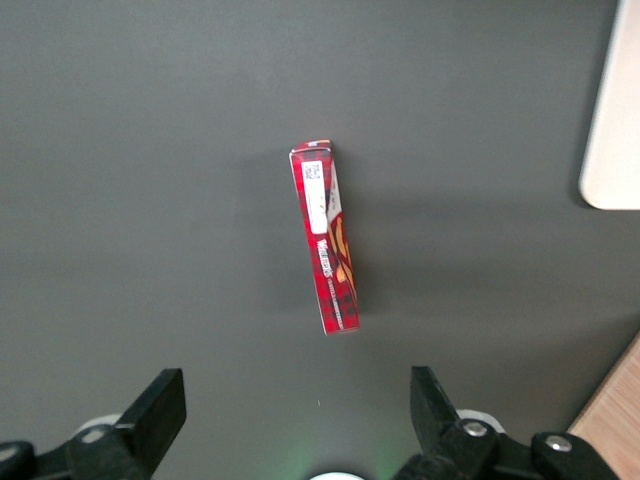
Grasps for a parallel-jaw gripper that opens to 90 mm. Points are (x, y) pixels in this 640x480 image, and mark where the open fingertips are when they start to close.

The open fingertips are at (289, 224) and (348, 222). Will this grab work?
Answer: Yes

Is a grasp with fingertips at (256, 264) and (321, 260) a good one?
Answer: No

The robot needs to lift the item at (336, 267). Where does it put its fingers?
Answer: [[301, 245], [345, 238]]

